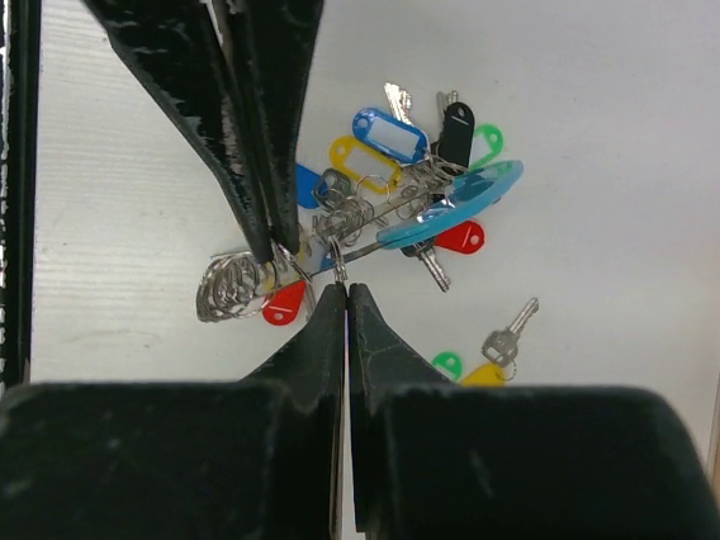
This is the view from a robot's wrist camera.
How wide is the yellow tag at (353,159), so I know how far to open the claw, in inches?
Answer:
Roughly 0.9 in
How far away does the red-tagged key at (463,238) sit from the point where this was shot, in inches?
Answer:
Roughly 12.6 in
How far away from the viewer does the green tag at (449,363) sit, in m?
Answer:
Roughly 0.332 m
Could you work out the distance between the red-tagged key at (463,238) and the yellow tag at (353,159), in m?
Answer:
Roughly 0.088 m
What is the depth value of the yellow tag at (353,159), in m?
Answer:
Roughly 0.305 m
